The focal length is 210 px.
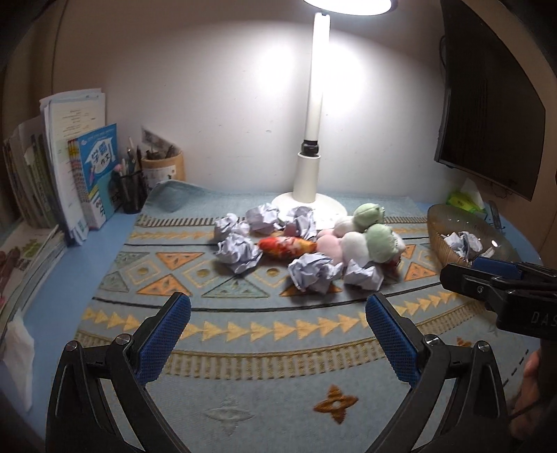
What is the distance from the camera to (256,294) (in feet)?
0.859

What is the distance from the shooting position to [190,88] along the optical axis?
0.350 meters

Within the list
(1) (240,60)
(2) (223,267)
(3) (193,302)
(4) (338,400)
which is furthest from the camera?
(1) (240,60)

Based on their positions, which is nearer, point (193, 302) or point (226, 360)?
point (226, 360)

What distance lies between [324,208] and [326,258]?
20.0 cm

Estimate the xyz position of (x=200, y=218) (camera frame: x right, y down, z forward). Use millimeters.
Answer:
(-149, -28, 405)

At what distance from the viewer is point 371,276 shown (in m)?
0.248

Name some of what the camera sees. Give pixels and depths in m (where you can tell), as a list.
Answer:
- white desk lamp (308, 181): 0.416 m
- patterned blue mat (244, 348): 0.199 m
- red-orange packet (287, 246): 0.294 m
- woven basket (442, 223): 0.371 m
- dark monitor (487, 115)

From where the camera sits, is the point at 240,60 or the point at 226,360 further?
the point at 240,60

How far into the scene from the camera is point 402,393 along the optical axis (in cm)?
14.6

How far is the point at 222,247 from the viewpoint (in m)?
0.285

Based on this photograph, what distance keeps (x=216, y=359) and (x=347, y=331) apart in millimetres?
148

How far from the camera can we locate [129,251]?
0.306 metres

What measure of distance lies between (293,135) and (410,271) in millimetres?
358

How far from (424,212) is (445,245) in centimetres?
29.4

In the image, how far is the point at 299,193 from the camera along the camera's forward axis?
0.434 m

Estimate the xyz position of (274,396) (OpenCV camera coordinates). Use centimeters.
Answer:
(-0.2, 15.2, 15.7)

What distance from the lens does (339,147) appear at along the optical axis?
45.4cm
